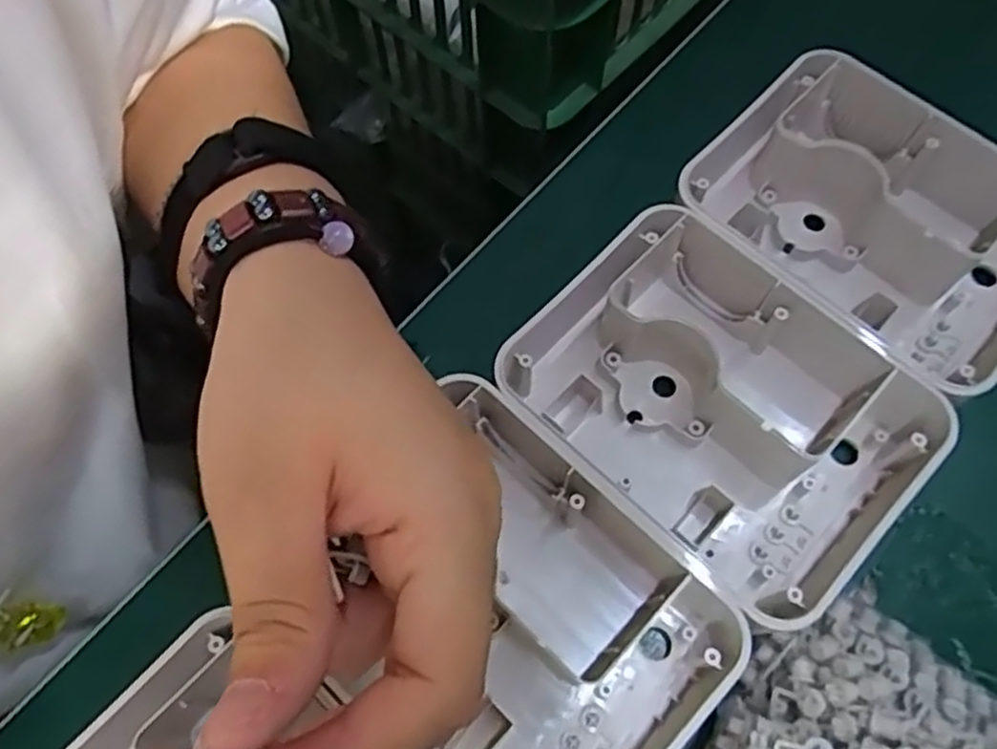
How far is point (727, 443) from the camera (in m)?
0.242
